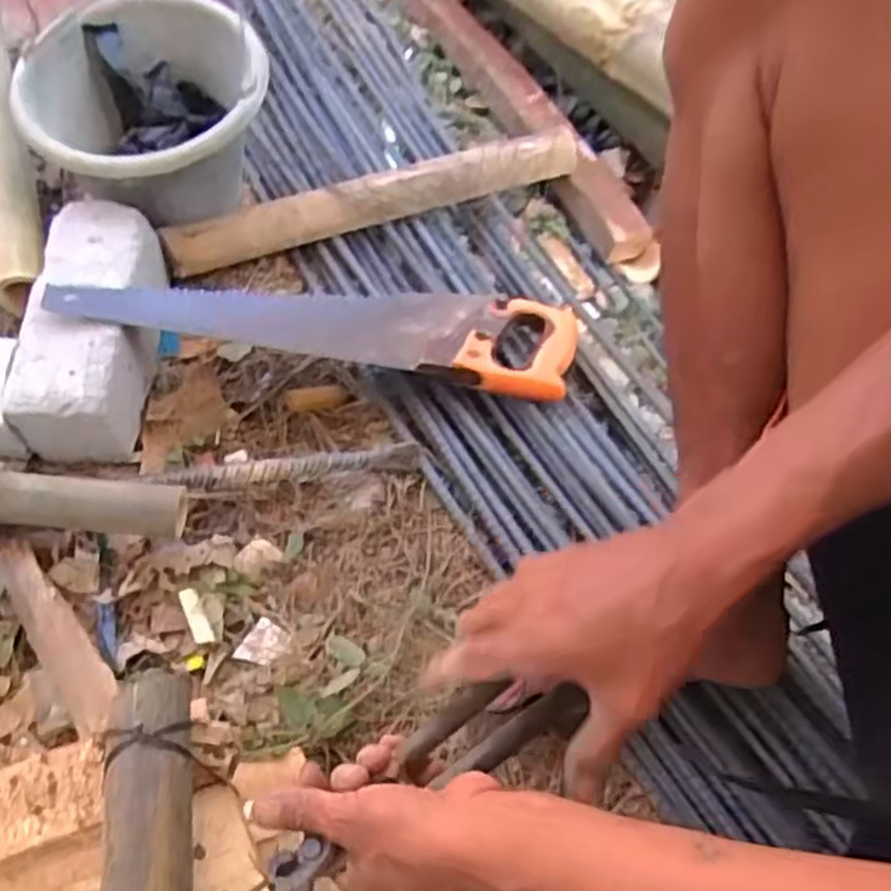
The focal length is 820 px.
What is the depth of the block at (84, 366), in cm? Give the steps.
Edges: (124, 206), (57, 464)
True size: about 26.7 cm
Size in the image = sqrt((124 - 57)^2 + (464 - 206)^2) = 267 px
Distance = focal length * true size / size in the image = 820 * 26.7 / 267 = 82.0 cm
